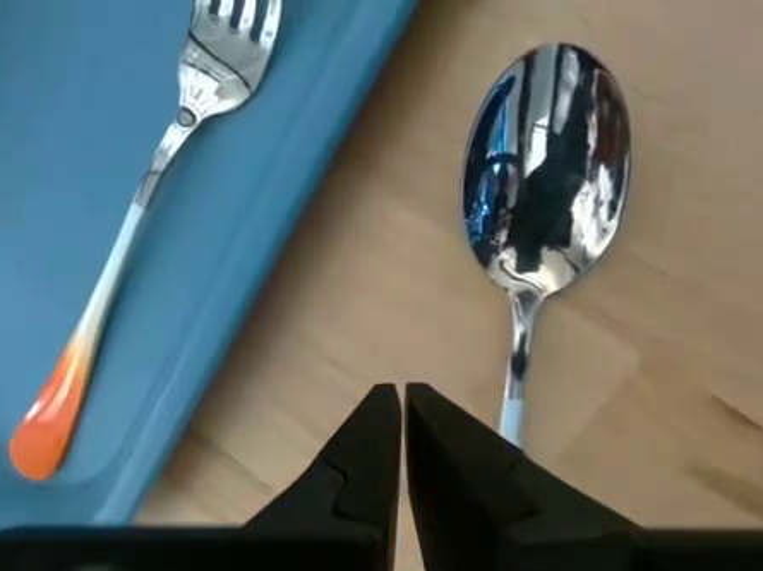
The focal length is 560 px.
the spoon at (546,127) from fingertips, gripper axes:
right 2.9 centimetres, up 5.1 centimetres and forward 2.6 centimetres
